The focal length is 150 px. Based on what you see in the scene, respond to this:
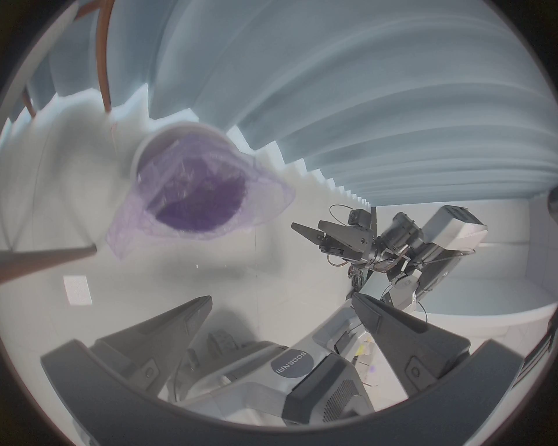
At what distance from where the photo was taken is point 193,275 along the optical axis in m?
0.430

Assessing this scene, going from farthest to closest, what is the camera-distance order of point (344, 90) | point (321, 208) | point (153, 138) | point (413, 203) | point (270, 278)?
point (413, 203) > point (321, 208) > point (270, 278) > point (344, 90) > point (153, 138)

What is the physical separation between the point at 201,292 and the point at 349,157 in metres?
0.850

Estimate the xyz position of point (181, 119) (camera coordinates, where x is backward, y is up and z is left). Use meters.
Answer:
(-0.398, 0.360, 0.339)

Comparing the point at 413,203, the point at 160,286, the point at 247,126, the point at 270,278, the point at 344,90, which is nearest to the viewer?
the point at 344,90

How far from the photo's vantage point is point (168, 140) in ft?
0.740

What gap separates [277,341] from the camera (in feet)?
2.350

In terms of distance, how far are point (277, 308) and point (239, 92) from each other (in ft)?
2.870

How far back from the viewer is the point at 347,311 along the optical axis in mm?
399

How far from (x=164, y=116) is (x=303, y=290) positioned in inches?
41.79

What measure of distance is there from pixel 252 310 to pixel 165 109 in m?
0.807

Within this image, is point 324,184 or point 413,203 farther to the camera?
point 413,203

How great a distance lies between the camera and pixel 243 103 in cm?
29.9

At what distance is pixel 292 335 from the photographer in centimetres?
80.6

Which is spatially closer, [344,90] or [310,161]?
[344,90]

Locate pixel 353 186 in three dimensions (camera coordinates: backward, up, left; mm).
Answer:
(-1196, 315, -634)

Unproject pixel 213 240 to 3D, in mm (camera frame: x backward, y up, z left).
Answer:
(-489, -59, 225)

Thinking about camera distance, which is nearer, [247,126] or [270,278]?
[247,126]

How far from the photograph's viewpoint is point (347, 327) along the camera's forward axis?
1.173 feet

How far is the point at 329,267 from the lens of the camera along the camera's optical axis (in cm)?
113.1

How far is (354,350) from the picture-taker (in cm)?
31.4

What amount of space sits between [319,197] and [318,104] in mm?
715

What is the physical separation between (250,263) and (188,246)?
25.8 centimetres
